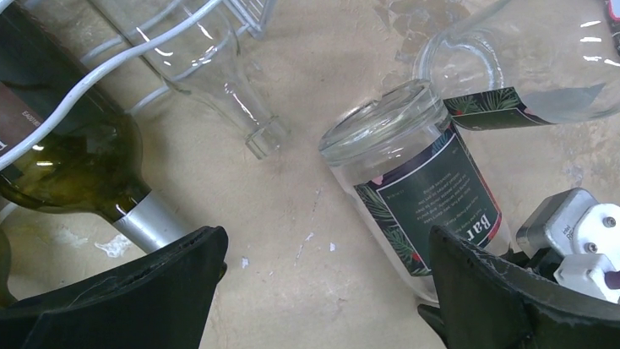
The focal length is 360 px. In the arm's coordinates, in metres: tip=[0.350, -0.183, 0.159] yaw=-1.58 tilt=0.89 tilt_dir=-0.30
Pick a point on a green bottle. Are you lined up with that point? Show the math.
Green bottle: at (57, 153)
Going straight down, the gripper lands at: (272, 205)
Gap right in the picture ≈ -0.118 m
Gap up in the picture ≈ 0.035 m
Picture right, in the arm's axes = (cos(yaw), sin(yaw)) = (cos(-1.58), sin(-1.58)) = (-0.009, -1.000)
Picture up, in the arm's axes = (-sin(yaw), cos(yaw)) = (1.000, -0.009)
Move = gap right × picture right + gap up × picture up = -0.118 × (-0.009, -1.000) + 0.035 × (1.000, -0.009) = (0.036, 0.118) m
Goal = tip + move = (0.350, -0.183) + (0.036, 0.118) = (0.386, -0.065) m
Distance to move = √(0.036² + 0.118²) = 0.123 m
Lined up (within 0.02 m)? 0.123 ≥ 0.02, so no
